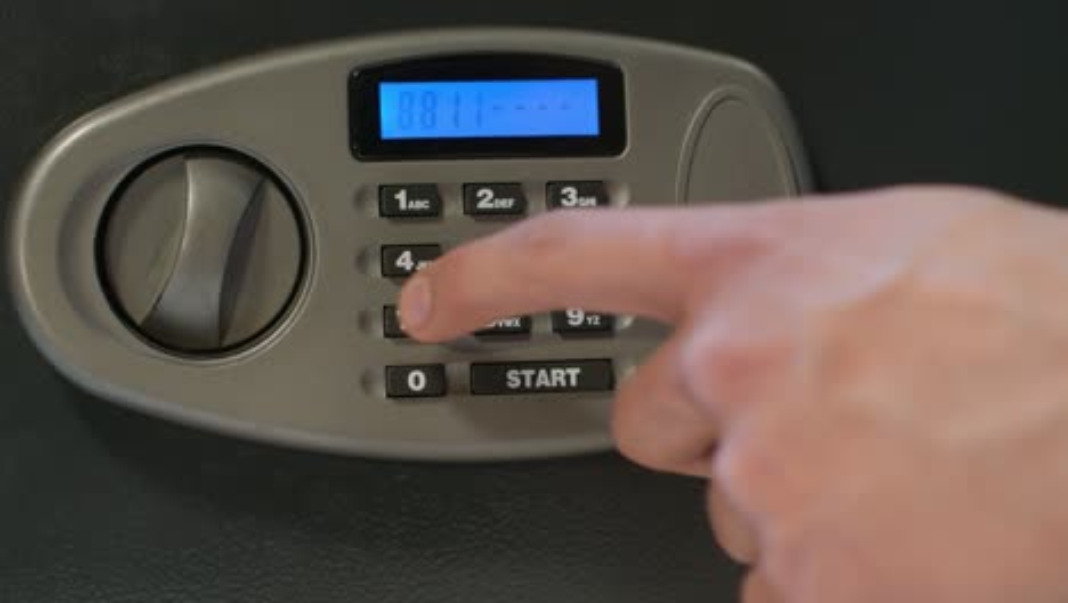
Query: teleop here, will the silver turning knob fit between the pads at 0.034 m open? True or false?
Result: false
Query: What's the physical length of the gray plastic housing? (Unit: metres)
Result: Maybe 0.188 m.
